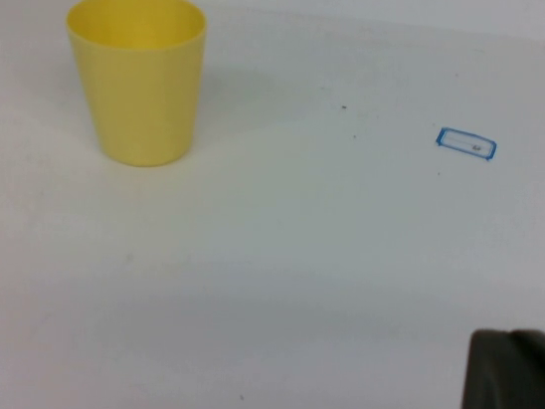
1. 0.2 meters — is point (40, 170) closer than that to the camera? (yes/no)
No.
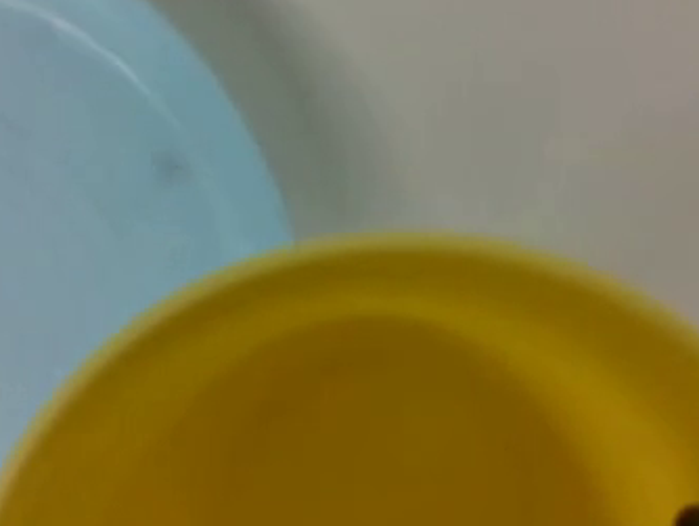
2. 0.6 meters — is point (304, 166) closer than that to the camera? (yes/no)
Yes.
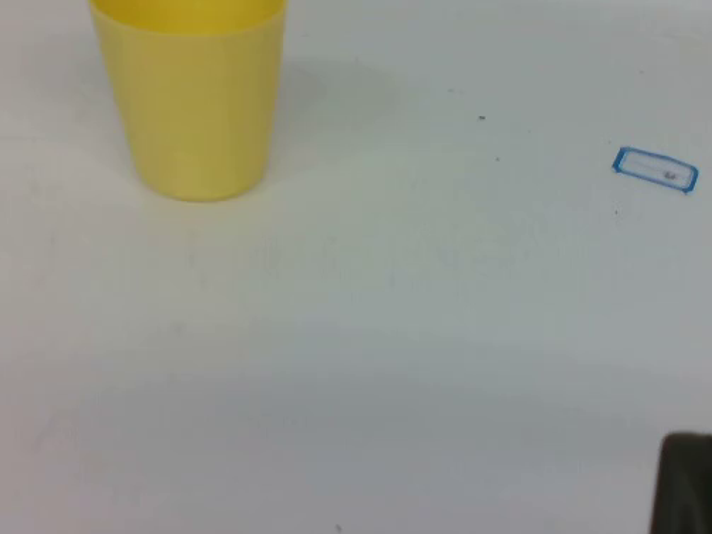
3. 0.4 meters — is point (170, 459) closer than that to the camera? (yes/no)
Yes.
